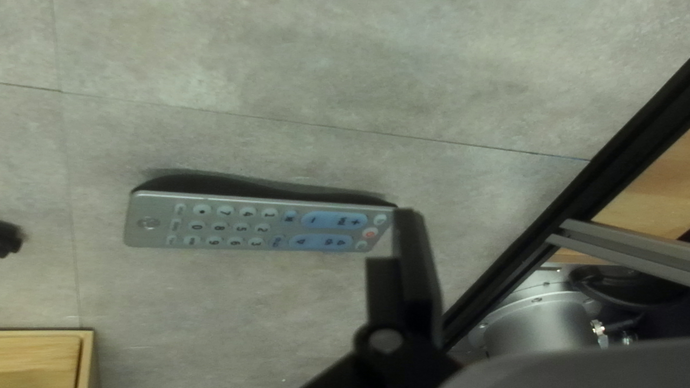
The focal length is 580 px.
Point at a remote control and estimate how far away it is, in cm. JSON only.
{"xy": [194, 211], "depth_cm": 30.3}
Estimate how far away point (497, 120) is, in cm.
32.3
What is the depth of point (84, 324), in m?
0.439
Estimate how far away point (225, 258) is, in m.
0.394
